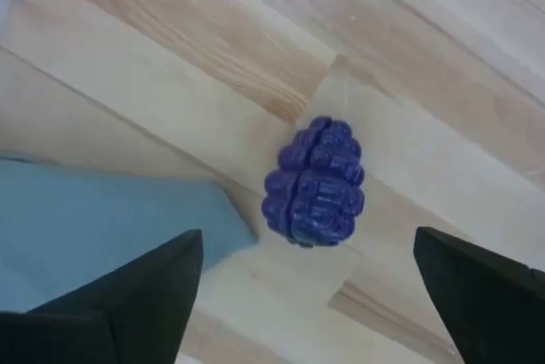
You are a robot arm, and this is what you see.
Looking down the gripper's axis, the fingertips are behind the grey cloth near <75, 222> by 5.7 cm.
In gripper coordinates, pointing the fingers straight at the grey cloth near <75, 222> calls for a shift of 11.8 cm to the left and 2.4 cm down.
